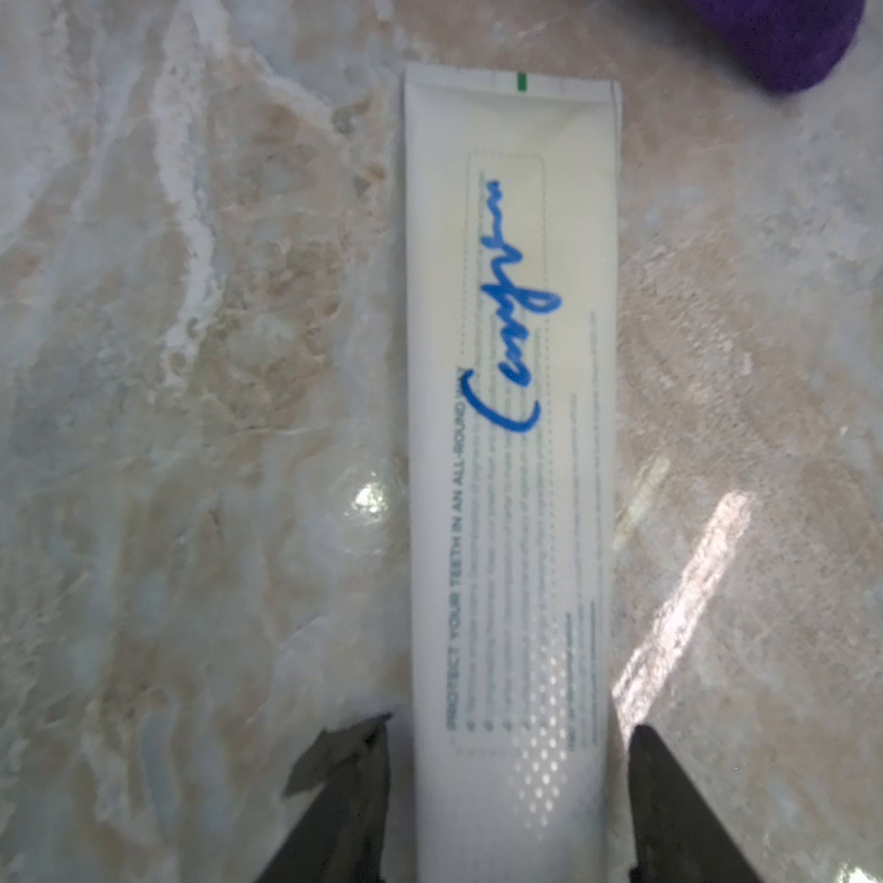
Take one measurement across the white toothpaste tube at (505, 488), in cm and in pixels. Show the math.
Physical size: about 3.7 cm
Opposite edges: (410, 488), (612, 488)
Apparent size = 612 - 410 = 202 px
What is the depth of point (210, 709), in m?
0.10
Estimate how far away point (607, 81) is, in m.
0.13
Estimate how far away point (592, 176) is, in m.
0.12
